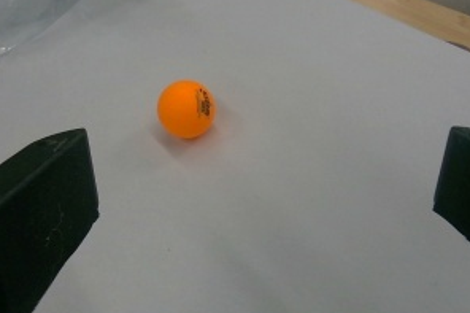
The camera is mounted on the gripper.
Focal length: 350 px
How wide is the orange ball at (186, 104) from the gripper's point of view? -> 3.8 cm
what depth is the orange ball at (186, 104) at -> 22.5 cm
